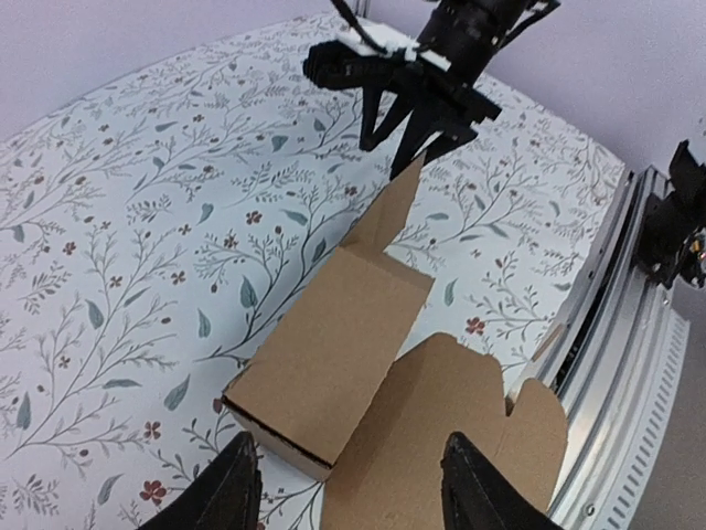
distance camera the surface at (x=148, y=271)
Answer in inches. Format: JSON
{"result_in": 12.1}
Which has the larger distance to the camera, the surface at (x=477, y=65) or the surface at (x=498, y=74)? Format: JSON
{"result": "surface at (x=498, y=74)"}
Please report the distance between the lens and the surface at (x=222, y=211). Answer in inches. Format: JSON
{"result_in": 14.0}
how far is it the surface at (x=210, y=36) to the surface at (x=498, y=74)
Answer in inches. Format: JSON
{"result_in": 22.4}
In three-dimensional space, how far apart are the surface at (x=581, y=410) and the surface at (x=477, y=65) (inches)? Format: JSON
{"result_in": 11.7}
